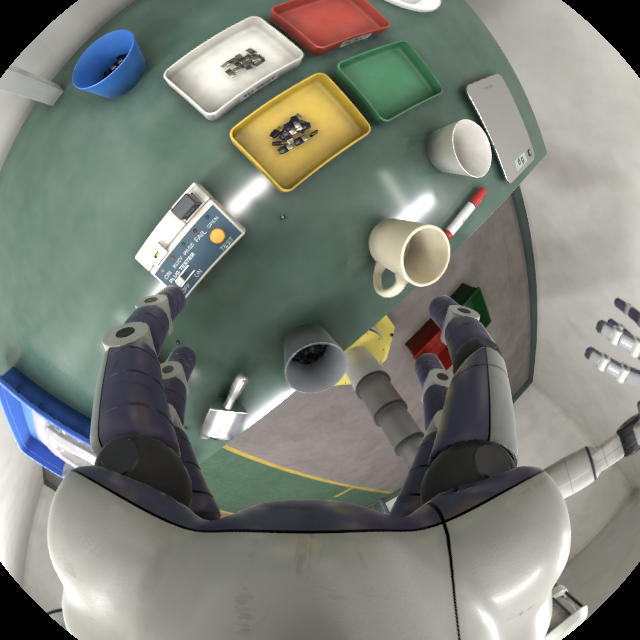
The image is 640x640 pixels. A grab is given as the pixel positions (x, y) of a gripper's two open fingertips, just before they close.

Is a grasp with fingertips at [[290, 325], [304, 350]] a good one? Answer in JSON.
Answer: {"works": true}

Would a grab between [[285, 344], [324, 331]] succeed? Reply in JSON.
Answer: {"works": false, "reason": "too_narrow"}

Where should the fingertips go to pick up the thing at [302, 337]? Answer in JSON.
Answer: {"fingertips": [[276, 348], [333, 327]]}

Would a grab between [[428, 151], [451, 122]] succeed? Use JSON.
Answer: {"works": false, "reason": "blocked"}

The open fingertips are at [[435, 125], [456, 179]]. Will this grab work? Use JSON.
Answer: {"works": true}

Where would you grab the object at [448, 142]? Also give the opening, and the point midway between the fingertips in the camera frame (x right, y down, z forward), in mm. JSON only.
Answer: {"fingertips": [[436, 123], [451, 179]], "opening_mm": 90, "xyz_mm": [183, -247, 260]}

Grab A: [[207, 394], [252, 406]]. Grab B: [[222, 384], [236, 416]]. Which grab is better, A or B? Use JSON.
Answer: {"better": "A", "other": "slips"}

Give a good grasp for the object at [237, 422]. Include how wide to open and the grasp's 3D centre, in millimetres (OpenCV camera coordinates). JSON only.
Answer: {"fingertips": [[204, 404], [248, 415]], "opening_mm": 89, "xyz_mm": [-174, 169, 409]}

